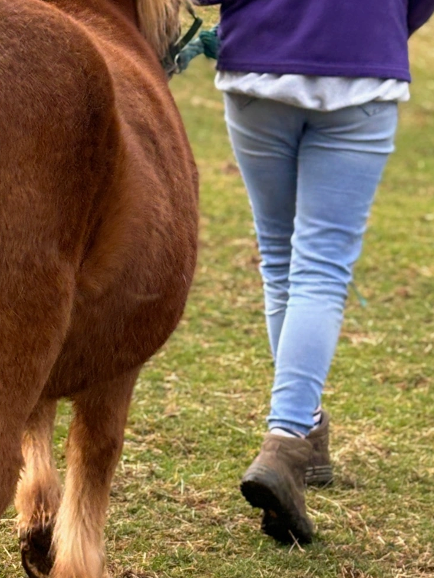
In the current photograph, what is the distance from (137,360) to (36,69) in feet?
2.51

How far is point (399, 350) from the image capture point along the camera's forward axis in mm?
4681

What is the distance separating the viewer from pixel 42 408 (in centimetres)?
252

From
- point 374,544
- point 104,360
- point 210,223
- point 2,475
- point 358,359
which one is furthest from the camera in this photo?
point 210,223

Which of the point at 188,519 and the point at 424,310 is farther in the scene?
the point at 424,310

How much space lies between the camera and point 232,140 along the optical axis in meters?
3.36

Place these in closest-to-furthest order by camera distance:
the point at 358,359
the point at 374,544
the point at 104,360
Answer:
1. the point at 104,360
2. the point at 374,544
3. the point at 358,359

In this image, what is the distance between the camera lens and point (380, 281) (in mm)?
5418

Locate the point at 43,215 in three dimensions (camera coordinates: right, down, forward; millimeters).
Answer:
(-270, -114, 1982)

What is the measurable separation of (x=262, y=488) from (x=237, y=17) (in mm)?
1161

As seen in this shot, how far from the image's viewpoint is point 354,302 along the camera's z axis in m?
5.18

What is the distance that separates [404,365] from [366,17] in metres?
1.74

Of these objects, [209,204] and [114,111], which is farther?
[209,204]

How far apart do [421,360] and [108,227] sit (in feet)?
8.49

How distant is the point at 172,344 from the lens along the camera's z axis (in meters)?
4.50

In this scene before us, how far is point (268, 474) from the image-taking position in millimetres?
3068

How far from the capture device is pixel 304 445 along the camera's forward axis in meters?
3.20

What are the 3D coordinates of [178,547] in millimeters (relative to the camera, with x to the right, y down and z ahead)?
(-96, 638, 3171)

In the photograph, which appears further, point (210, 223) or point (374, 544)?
point (210, 223)

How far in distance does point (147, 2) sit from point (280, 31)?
46 centimetres

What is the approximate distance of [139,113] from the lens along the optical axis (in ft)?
7.93

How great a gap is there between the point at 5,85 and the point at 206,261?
11.4 ft

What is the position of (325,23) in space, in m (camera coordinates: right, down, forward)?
(0.26, -0.64, 3.08)
